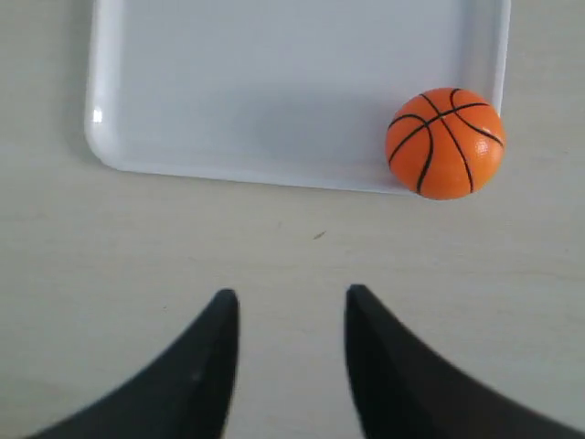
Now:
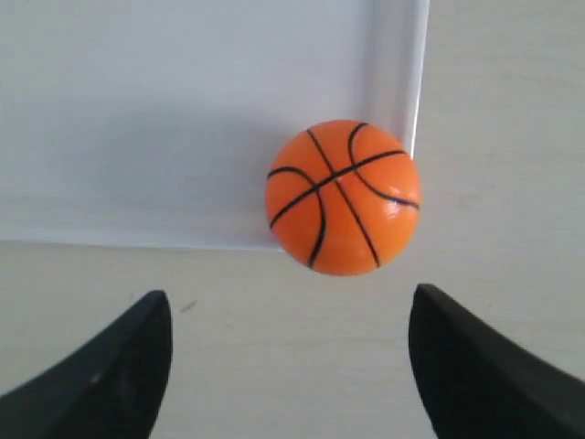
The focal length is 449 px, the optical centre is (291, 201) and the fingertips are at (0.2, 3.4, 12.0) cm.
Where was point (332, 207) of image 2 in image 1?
[438, 137]
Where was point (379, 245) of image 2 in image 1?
[473, 171]
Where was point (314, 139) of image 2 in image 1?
[425, 97]
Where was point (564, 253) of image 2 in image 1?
out of view
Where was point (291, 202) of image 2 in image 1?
[407, 137]
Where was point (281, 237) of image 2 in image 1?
[396, 167]
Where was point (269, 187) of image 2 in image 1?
[389, 132]
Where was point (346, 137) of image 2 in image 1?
[449, 93]
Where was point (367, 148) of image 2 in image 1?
[465, 99]
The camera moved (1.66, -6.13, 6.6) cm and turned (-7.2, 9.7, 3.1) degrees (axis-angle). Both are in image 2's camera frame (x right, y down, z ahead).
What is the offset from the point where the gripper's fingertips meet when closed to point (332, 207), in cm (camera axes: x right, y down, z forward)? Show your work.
Same point in image 1: (438, 137)
Lens distortion: small
Without the rotation = (438, 137) rotated by (7.2, -9.7, -3.1) degrees = (355, 76)
Shift in y = 76 - 207 = -131 px
Pixels from centre = 76 - 201 = -125 px
Depth = (focal length * move down - pixels from centre * move ahead) / shift = (449 * (-6.13) - (-125) * 6.6) / (-131) = (-2752.37 - (-825)) / (-131) = -1927.37 / (-131) = 14.7 cm
Right of the camera = (x - centre x) * depth / focal length = (332 - 291) * 14.7 / 449 = 1.3 cm
Down from the camera = (y - centre y) * depth / focal length = (207 - 201) * 14.7 / 449 = 0.2 cm
From the fingertips = (right, down, depth) - fingertips = (1.3, 0.2, 14.7) - (0.2, 3.4, 12.0) = (1.1, -3.2, 2.7) cm
Is that point where the fingertips would close? no
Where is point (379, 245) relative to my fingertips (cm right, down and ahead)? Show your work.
Same point in image 1: (473, 171)
Lens distortion: small
Without the rotation = (473, 171) rotated by (7.2, -9.7, -3.1) degrees = (388, 109)
Shift in y = 109 - 245 = -136 px
Pixels from centre = 109 - 201 = -92 px
Depth = (focal length * move down - pixels from centre * move ahead) / shift = (449 * (-6.13) - (-92) * 6.6) / (-136) = (-2752.37 - (-607.2)) / (-136) = -2145.17 / (-136) = 15.8 cm
Right of the camera = (x - centre x) * depth / focal length = (379 - 291) * 15.8 / 449 = 3.1 cm
Down from the camera = (y - centre y) * depth / focal length = (245 - 201) * 15.8 / 449 = 1.5 cm
From the fingertips = (right, down, depth) - fingertips = (3.1, 1.5, 15.8) - (0.2, 3.4, 12.0) = (2.9, -1.9, 3.8) cm
Is that point where the fingertips would close? no
